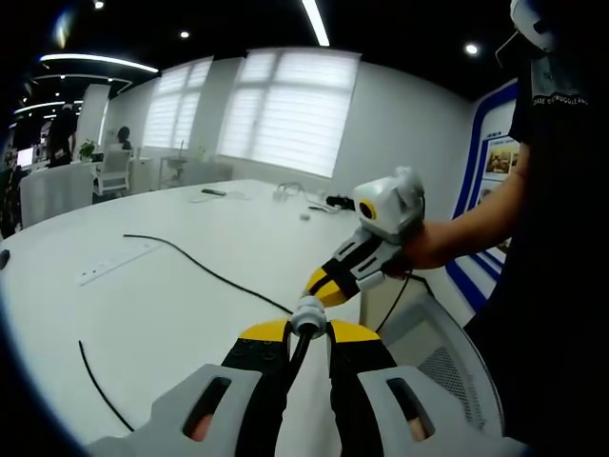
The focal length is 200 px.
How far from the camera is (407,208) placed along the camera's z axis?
0.21 meters

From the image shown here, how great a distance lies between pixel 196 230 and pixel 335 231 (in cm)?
65.6

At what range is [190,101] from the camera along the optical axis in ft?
8.43

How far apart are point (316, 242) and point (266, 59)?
2.90 meters

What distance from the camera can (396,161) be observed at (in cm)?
200.5

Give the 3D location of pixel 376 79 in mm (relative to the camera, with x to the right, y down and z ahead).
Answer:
(811, -1793, 1809)

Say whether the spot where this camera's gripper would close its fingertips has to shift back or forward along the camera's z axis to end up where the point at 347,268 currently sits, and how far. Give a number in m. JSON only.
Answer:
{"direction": "forward", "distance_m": 0.142}

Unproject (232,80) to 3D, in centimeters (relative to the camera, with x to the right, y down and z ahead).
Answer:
(-115.9, -229.4, 230.5)

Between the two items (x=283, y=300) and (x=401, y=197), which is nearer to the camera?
(x=401, y=197)

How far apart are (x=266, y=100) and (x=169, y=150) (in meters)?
2.14

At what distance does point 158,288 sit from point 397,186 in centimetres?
47.5

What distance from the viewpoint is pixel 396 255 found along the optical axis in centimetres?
21.4

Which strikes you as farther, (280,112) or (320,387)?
(280,112)

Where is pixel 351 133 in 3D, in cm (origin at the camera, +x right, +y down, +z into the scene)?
(49.3, -109.7, 207.7)

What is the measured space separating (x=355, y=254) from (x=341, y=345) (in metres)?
0.19

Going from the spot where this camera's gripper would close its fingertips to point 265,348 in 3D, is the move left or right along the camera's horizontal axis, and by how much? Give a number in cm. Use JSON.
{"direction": "left", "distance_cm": 2.3}

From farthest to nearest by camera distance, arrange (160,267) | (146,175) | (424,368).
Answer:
(146,175) → (160,267) → (424,368)

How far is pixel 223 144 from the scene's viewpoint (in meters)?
2.59

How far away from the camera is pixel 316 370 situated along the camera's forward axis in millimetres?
273

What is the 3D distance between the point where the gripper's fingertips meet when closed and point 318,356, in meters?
0.25

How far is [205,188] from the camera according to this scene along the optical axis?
126.7 centimetres

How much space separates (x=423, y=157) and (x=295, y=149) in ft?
5.03

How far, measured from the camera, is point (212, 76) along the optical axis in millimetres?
2363

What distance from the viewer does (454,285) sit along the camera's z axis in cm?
164.4

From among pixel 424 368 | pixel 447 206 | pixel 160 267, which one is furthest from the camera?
pixel 447 206

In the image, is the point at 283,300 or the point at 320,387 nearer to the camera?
the point at 320,387

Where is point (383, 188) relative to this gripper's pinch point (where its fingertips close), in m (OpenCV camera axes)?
(0.080, -0.104, 0.093)
